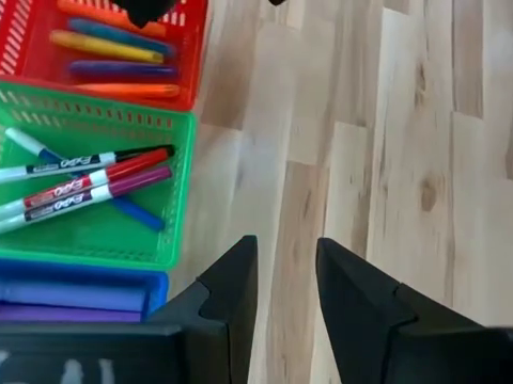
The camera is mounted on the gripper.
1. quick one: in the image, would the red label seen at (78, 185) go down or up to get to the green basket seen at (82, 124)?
Up.
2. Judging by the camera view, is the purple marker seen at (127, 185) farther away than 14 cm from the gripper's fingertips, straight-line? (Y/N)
Y.
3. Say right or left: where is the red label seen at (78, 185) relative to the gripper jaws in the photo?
Left.
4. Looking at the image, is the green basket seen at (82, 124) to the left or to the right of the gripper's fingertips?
Left.
